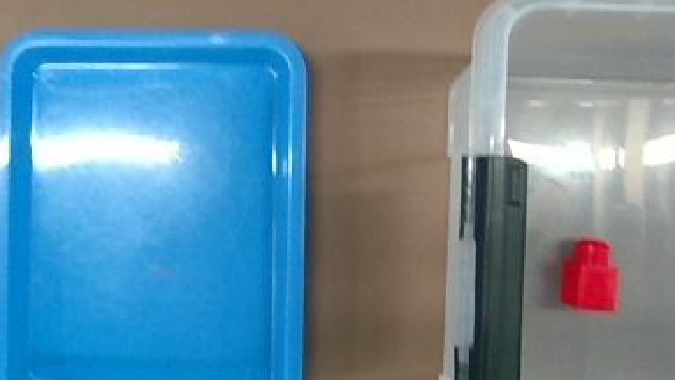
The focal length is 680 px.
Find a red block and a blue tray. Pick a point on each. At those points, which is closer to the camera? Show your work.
Red block: pixel (589, 289), depth ≈ 54.6 cm
Blue tray: pixel (152, 148), depth ≈ 60.2 cm
Comparison: 54.6 < 60.2
Answer: red block
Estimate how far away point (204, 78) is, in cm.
60.1
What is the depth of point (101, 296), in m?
0.602
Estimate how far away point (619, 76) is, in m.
0.567
